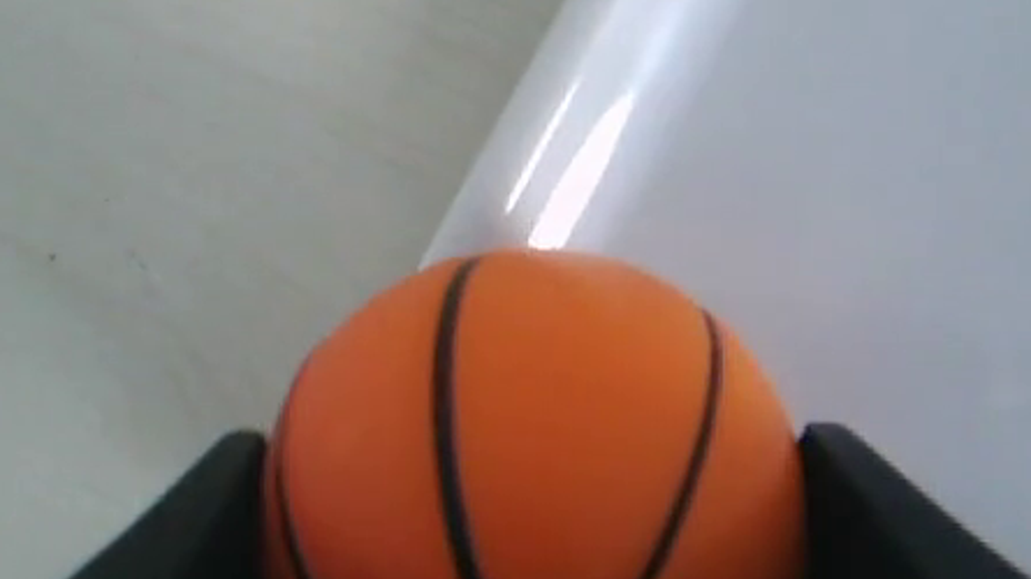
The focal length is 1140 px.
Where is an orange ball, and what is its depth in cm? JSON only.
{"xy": [531, 563], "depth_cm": 8.9}
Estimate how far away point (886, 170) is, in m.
0.143
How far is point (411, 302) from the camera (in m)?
0.106
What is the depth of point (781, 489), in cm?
10.1
